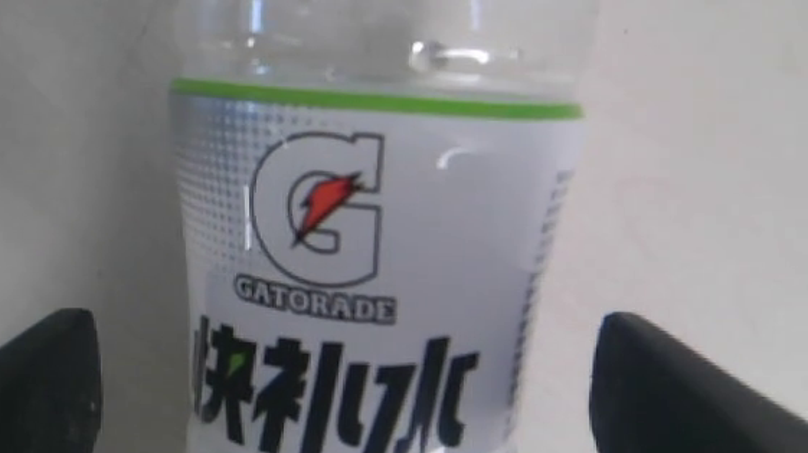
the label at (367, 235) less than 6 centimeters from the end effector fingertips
yes
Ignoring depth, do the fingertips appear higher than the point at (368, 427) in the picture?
yes
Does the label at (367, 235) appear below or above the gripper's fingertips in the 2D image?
above
